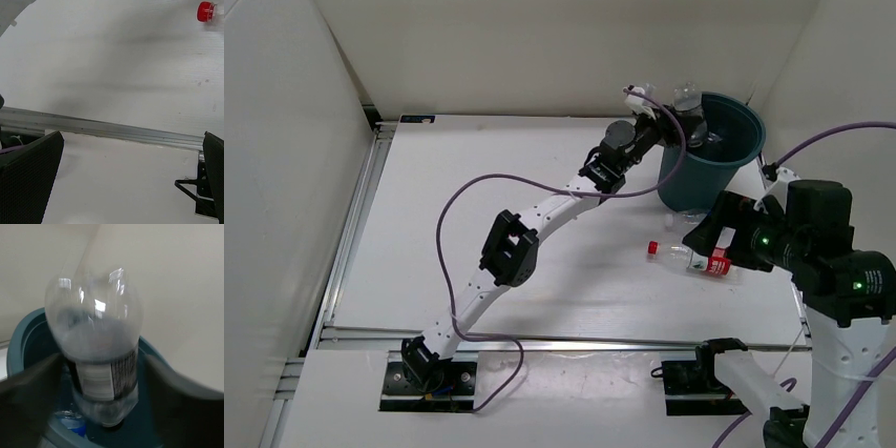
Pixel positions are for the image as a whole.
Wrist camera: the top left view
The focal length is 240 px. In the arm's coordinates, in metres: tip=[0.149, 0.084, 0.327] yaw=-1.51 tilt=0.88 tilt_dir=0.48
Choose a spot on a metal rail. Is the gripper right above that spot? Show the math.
Metal rail: pixel (130, 130)
Spot straight below the gripper: (215, 102)
Offset right in the picture ≈ -0.178 m
Offset up in the picture ≈ -0.068 m
Picture right, in the arm's axes = (cos(yaw), sin(yaw)) = (cos(-1.51), sin(-1.51)) = (0.061, -0.998)
Picture up, in the arm's axes = (-sin(yaw), cos(yaw)) = (0.998, 0.061)
Move = offset right × picture right + offset up × picture up = -0.178 × (0.061, -0.998) + (-0.068) × (0.998, 0.061) = (-0.079, 0.173) m
New position = tip + move = (0.149, 0.084) + (-0.079, 0.173) = (0.070, 0.257) m
Distance to move = √((-0.079)² + 0.173²) = 0.190 m
Lined up (within 0.02 m)? 0.190 ≥ 0.02, so no
